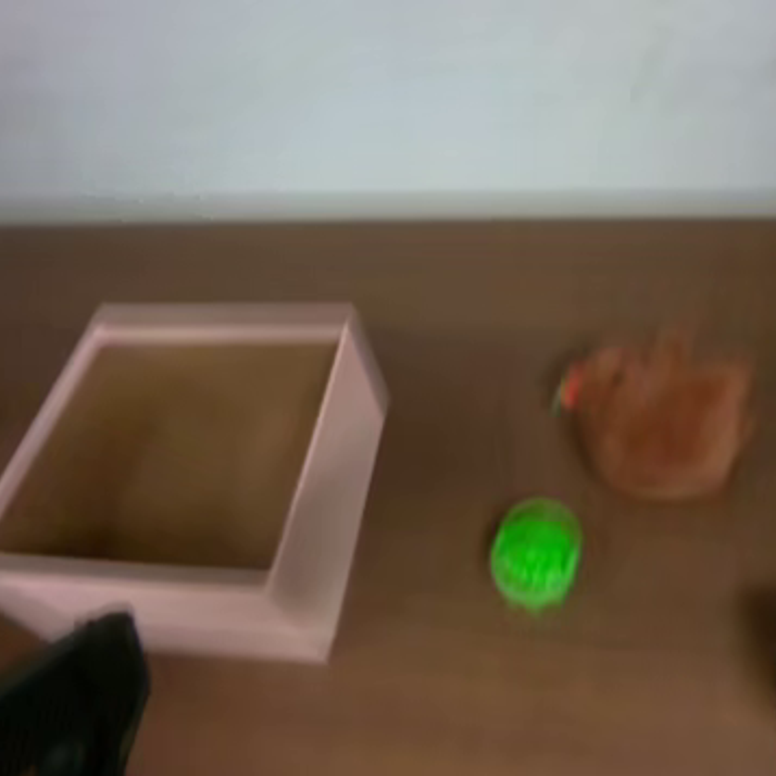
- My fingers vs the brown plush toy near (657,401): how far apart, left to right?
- Right: 10.3 cm
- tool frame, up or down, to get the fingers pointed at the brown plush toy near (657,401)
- Down
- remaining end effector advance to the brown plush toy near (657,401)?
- 31.8 cm
